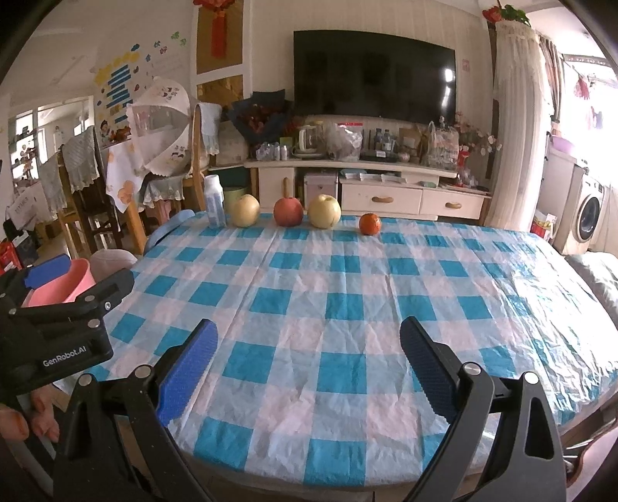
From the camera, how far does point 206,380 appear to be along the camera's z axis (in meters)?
0.233

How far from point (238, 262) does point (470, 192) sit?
167.7 centimetres

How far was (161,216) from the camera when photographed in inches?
62.63

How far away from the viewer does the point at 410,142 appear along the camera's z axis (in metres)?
1.467

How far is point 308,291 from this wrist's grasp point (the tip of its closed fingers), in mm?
248

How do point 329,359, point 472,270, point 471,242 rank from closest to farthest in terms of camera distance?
point 329,359 < point 472,270 < point 471,242

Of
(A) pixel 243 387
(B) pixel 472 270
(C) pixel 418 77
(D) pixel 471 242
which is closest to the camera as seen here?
(A) pixel 243 387

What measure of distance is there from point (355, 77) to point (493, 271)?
157.5 centimetres

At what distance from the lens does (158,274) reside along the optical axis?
1.351 ft

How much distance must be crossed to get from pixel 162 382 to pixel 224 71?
6.743ft

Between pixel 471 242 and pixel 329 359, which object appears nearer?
pixel 329 359

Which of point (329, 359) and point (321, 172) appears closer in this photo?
point (329, 359)

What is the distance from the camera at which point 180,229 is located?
588mm

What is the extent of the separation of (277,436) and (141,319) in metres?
0.281

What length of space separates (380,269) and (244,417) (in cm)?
32.9

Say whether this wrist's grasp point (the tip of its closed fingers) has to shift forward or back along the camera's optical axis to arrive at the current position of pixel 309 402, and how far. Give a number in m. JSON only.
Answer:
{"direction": "forward", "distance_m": 0.088}

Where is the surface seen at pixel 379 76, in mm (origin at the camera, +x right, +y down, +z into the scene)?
(480, -1267, 1277)

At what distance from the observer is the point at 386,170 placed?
4.943ft

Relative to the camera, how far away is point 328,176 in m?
1.455

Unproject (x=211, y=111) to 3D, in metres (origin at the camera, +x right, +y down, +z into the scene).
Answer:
(-0.677, -0.986, 1.301)

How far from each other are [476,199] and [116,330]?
2.000 metres

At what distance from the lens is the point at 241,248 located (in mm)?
496

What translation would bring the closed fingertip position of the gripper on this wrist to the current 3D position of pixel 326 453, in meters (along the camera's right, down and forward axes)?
(0.014, 0.151, 0.038)

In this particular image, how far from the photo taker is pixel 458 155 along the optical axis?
1328 mm

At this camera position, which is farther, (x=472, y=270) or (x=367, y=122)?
(x=367, y=122)

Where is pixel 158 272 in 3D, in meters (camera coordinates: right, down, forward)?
(-0.313, 0.034, 0.417)

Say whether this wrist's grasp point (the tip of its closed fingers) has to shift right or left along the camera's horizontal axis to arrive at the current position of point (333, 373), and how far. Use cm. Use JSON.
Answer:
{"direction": "right", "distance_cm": 2.5}
